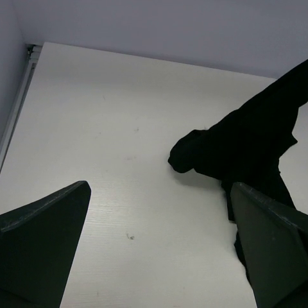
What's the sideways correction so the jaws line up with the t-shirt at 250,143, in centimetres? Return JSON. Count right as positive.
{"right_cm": 15.2}

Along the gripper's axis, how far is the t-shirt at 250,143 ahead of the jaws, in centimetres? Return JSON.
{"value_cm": 23.3}

